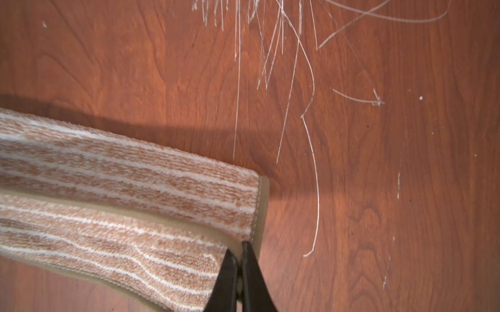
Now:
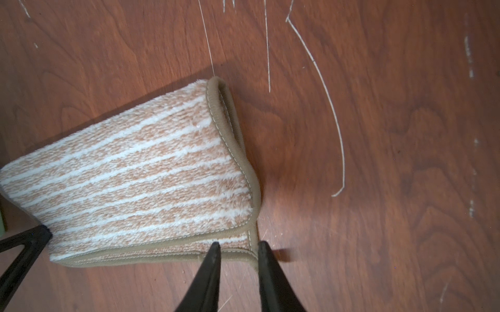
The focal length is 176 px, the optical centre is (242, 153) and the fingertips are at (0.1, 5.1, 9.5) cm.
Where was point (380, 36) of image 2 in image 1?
[356, 153]
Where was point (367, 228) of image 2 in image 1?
[321, 285]
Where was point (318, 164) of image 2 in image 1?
[299, 229]
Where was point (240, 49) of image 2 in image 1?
[262, 122]
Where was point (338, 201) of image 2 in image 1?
[307, 260]
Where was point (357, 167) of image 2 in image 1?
[324, 237]
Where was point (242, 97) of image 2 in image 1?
[254, 158]
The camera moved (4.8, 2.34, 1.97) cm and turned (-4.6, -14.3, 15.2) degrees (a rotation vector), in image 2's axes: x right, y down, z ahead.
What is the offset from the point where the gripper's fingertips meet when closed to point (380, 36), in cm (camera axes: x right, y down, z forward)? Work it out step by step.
Match in image 1: (356, 153)
Lens distortion: small, but non-square pixels can throw off triangulation
Estimated depth ≈ 10.5 cm
Right of the camera ≈ 8.3 cm
Down from the camera ≈ -6.6 cm
From the fingertips = (right, down, depth) − fingertips = (8.3, -6.6, 10.5) − (0.1, 5.1, 9.5) = (8.2, -11.7, 1.0) cm
Between the fingers? no
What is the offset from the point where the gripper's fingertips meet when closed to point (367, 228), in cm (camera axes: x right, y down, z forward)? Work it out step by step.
Match in image 1: (321, 285)
Lens distortion: small
Without the rotation = (321, 285) rotated by (4.6, 14.3, -15.2) degrees = (412, 252)
Shift in x = 412 − 367 = 45 px
Pixels from centre = 412 − 242 = 170 px
Depth = (focal length × move right − pixels from centre × move ahead) / shift = (176 × 4.8 − 170 × 1.97) / 45 = (844.8 − 334.9) / 45 = 509.9 / 45 = 11.3 cm
Right of the camera ≈ 8.1 cm
Down from the camera ≈ 4.5 cm
From the fingertips = (right, down, depth) − fingertips = (8.1, 4.5, 11.3) − (0.1, 5.1, 9.5) = (8.0, -0.6, 1.8) cm
Between the fingers? no
